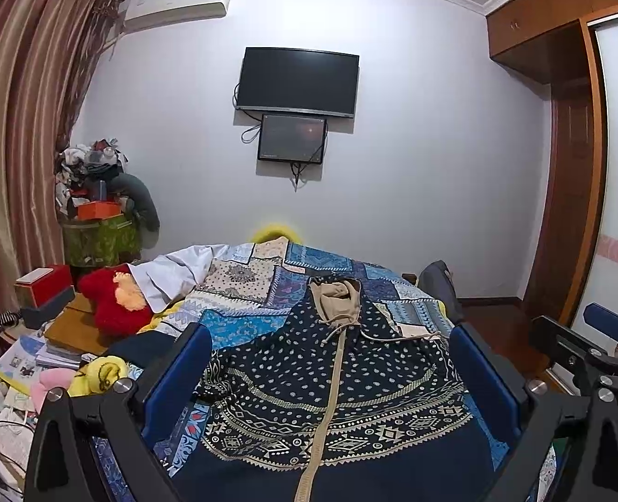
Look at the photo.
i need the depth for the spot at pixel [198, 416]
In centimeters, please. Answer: Approximately 43.3cm.
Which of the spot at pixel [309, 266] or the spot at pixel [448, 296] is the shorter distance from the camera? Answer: The spot at pixel [309, 266].
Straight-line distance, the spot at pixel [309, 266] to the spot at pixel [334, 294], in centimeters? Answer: Approximately 33.9cm.
